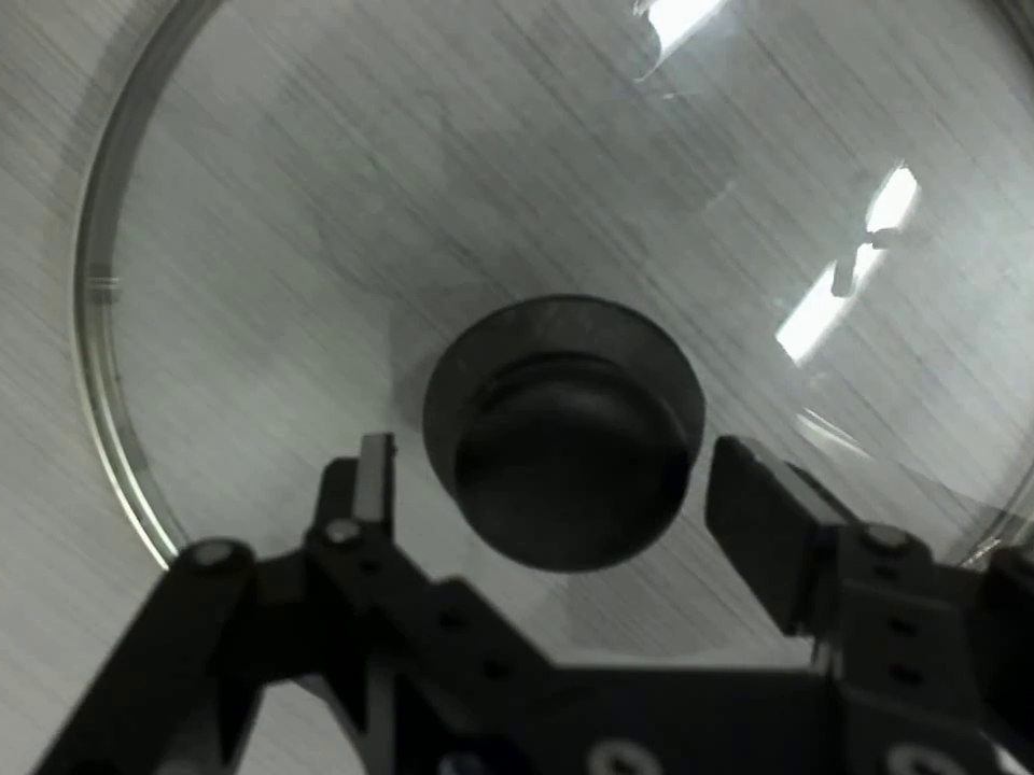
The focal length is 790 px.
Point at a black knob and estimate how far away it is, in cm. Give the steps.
Pixel: (564, 407)
Edges: (494, 313), (645, 546)
Size in the image = sqrt((645 - 494)^2 + (546 - 313)^2) = 278 px
Real size: about 5.9 cm
Depth = focal length * real size / size in the image = 790 * 5.9 / 278 = 16.8 cm
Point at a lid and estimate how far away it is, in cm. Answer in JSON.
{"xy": [785, 170], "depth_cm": 17.7}
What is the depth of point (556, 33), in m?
0.171
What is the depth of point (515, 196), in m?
0.187
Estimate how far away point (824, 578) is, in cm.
12.7
